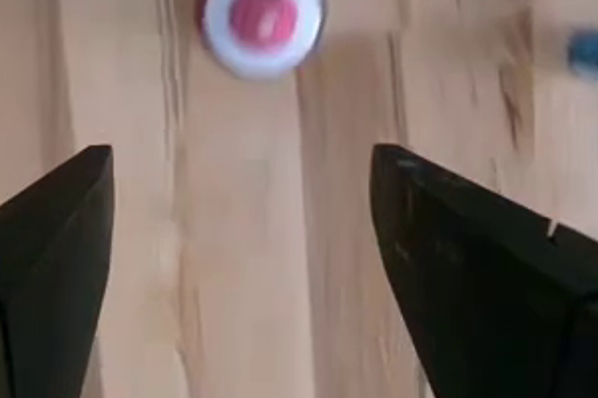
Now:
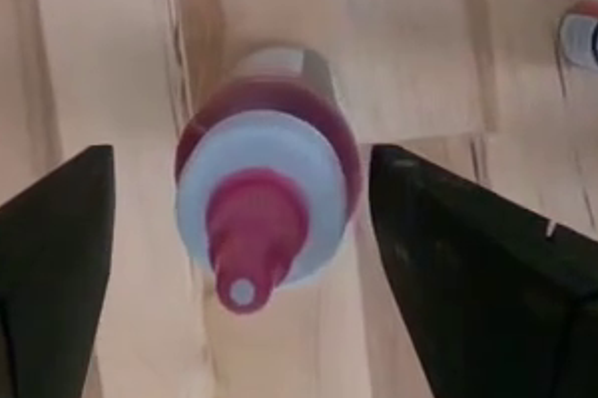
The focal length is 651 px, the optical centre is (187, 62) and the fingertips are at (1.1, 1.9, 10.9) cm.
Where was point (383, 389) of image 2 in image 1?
[315, 232]
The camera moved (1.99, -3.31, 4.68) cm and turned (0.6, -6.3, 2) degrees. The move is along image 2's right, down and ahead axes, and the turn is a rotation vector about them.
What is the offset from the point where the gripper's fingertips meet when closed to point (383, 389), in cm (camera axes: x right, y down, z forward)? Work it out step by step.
Match in image 1: (315, 232)
Lens distortion: small
Without the rotation = (315, 232) rotated by (-0.6, 6.3, -2) degrees = (398, 238)
Parallax in y = 238 - 389 = -151 px
Pixels from centre = 238 - 62 = 176 px
Depth = (focal length * move down - pixels from centre * move ahead) / parallax = (651 * (-3.31) - 176 * 4.68) / (-151) = (-2154.81 - 823.68) / (-151) = -2978.49 / (-151) = 19.7 cm
Right of the camera = (x - centre x) * depth / focal length = (383 - 187) * 19.7 / 651 = 5.9 cm
Down from the camera = (y - centre y) * depth / focal length = (389 - 62) * 19.7 / 651 = 9.9 cm
Offset = (right, down, depth) - fingertips = (5.9, 9.9, 19.7) - (1.1, 1.9, 10.9) = (4.8, 8.0, 8.8) cm
Between the fingers? no
